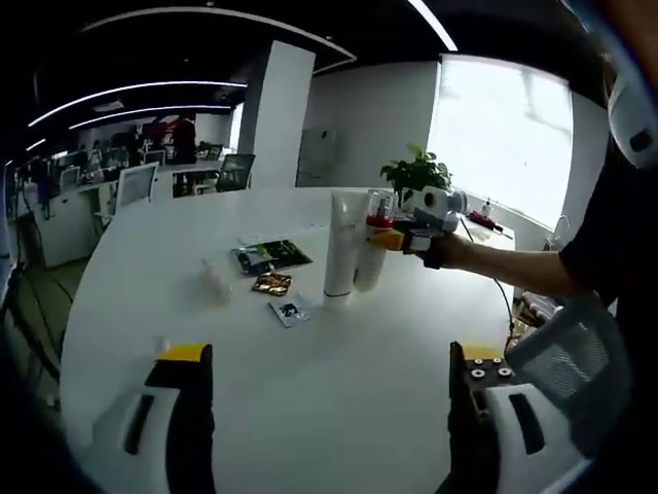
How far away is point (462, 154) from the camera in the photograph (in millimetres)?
2008

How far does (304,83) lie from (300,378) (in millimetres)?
3363

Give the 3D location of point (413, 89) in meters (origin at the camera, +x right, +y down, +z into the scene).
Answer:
(1.047, -2.048, 2.119)

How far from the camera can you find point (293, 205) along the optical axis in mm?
874

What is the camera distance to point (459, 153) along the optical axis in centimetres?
203.0

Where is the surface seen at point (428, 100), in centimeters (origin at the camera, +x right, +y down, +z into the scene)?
(117.9, -181.8, 204.7)

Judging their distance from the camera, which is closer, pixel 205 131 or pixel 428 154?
pixel 428 154

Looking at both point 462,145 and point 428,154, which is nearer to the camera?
point 428,154

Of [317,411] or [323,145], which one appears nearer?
[317,411]

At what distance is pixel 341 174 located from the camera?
10.737ft

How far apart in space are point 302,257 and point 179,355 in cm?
40.6

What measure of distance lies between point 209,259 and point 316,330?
284 mm

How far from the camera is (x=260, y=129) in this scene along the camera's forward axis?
2.417 m

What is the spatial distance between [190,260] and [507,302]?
75.0 centimetres

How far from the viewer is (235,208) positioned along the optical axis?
745mm

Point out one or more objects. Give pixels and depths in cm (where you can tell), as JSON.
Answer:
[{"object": "tall white tube", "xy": [340, 245], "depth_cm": 28.9}, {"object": "round white table", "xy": [339, 401], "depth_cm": 19.5}, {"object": "white bottle", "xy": [370, 257], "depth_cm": 31.0}, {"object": "grey chair", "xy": [565, 355]}, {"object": "green packet", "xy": [269, 254], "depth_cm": 46.5}, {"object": "brown sachet", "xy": [268, 283], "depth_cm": 37.3}]

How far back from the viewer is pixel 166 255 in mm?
389

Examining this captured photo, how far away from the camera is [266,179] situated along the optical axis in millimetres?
2815
